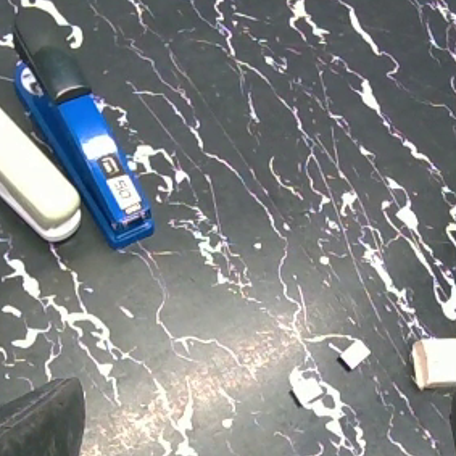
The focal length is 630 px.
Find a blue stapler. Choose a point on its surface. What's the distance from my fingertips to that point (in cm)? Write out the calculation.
Where the fingertips would meet: pixel (267, 396), depth ≈ 14.9 cm
Blue stapler: pixel (52, 87), depth ≈ 38.6 cm
Ahead = object depth - fingertip depth = 38.6 - 14.9 = 23.7 cm
Right of the fingertips ≈ -13.5 cm
Down from the fingertips ≈ -16.0 cm
Straight-line distance = √(ahead² + right² + down²) = √(23.7² + (-13.5)² + (-16.0)²) = 31.6 cm
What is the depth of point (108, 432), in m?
0.38
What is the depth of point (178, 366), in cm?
40.3
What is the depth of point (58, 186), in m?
0.38
